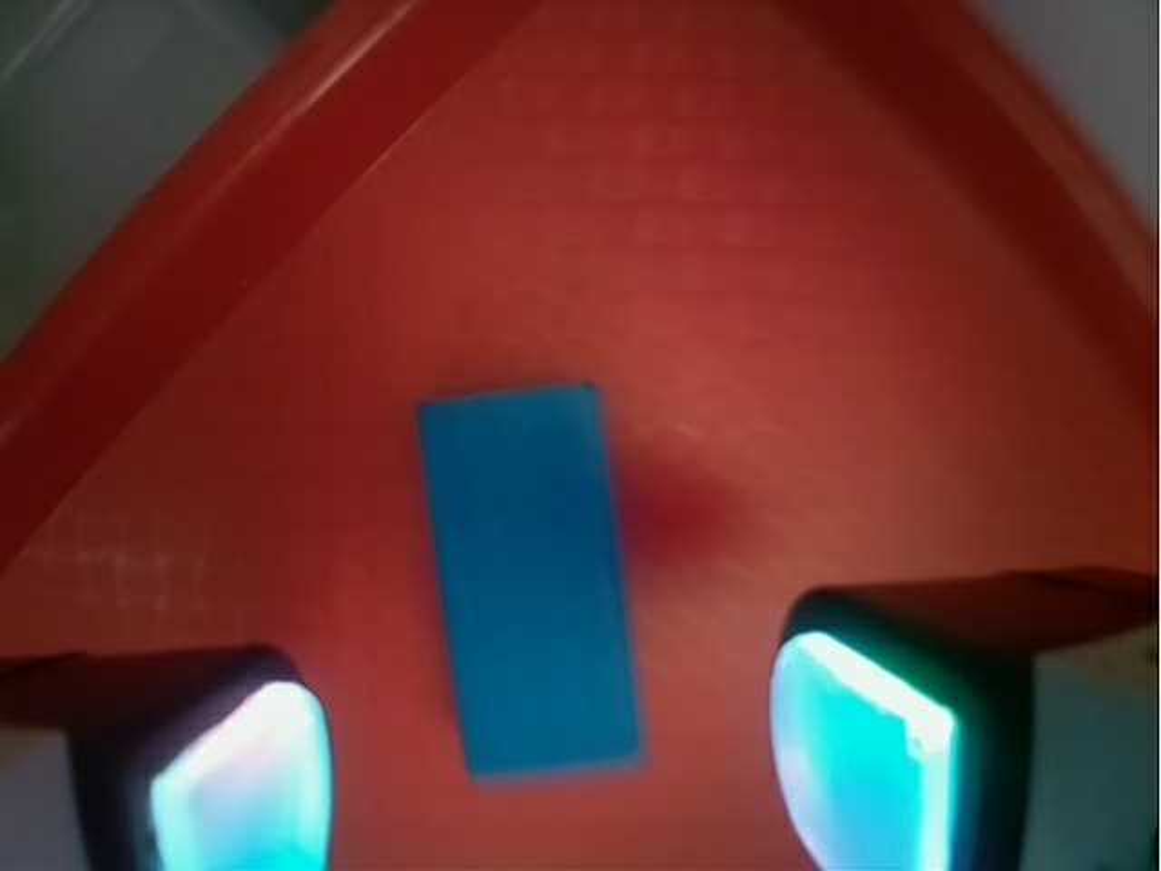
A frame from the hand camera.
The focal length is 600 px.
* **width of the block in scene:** 33 millimetres
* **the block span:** 70 millimetres
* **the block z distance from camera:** 109 millimetres
